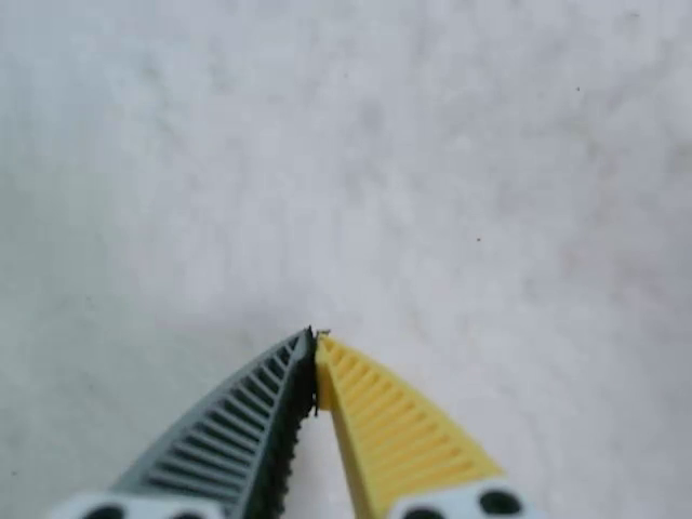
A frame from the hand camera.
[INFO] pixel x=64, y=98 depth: 185 mm.
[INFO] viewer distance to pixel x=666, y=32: 173 mm.
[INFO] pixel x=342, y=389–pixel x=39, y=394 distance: 111 mm.
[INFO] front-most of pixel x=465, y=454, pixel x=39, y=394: Pixel x=465, y=454.
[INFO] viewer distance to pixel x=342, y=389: 111 mm.
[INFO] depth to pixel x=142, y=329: 162 mm.
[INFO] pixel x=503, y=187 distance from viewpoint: 164 mm.
